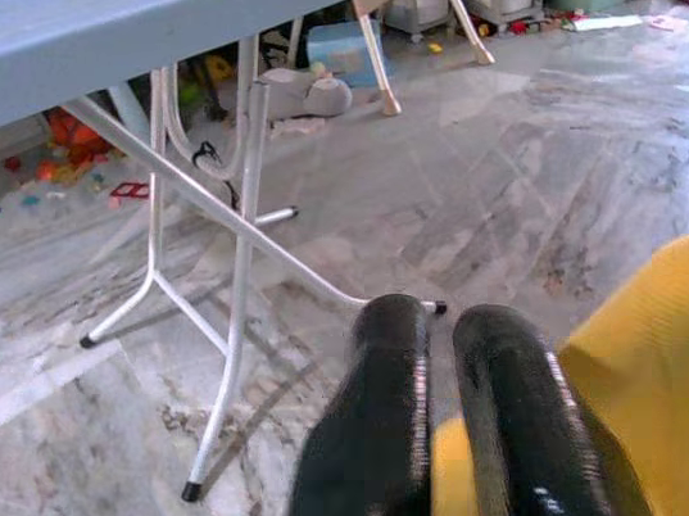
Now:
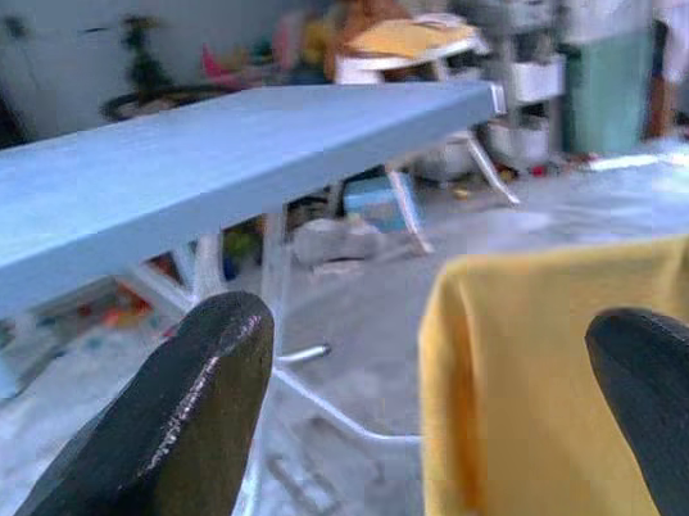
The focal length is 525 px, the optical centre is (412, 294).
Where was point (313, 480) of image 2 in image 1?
[288, 342]
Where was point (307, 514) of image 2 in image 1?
[284, 373]
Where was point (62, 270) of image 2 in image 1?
[7, 87]
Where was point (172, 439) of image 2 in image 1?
on the gripper
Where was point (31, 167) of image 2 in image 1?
out of view
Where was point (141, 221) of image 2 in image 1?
[103, 31]
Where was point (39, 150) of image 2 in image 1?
out of view
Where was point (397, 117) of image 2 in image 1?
out of view
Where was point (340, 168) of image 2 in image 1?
out of view
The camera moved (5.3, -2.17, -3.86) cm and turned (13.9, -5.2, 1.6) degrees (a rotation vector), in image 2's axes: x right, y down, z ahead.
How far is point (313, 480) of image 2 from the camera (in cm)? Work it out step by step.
Same point in image 1: (288, 342)
Lens distortion: small
Corrected for the turn = (288, 342) rotated by (-13.9, 5.2, -1.6) degrees = (336, 477)
Parallax in x = 336 - 313 = 23 px
Pixels from centre = 336 - 412 = -76 px
Depth = (focal length · move right - pixels from centre · move ahead) / parallax = (525 · 5.3 - (-76) · (-3.86)) / 23 = (2782.5 - 293.36) / 23 = 2489.14 / 23 = 108.2 cm
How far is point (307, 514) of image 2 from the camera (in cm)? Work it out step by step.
Same point in image 1: (284, 373)
Lens distortion: small
Corrected for the turn = (284, 373) rotated by (-13.9, 5.2, -1.6) degrees = (331, 511)
Parallax in x = 331 - 307 = 24 px
Pixels from centre = 331 - 412 = -81 px
Depth = (focal length · move right - pixels from centre · move ahead) / parallax = (525 · 5.3 - (-81) · (-3.86)) / 24 = (2782.5 - 312.66) / 24 = 2469.84 / 24 = 102.9 cm
